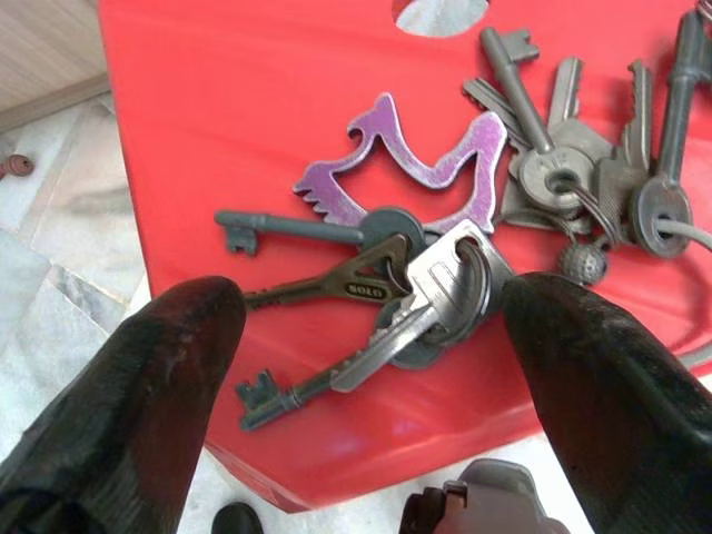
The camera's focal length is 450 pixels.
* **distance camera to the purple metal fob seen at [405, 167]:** 12.5 centimetres.
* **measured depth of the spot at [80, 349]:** 72.5 centimetres.
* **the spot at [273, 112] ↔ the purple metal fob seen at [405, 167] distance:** 5.1 centimetres.
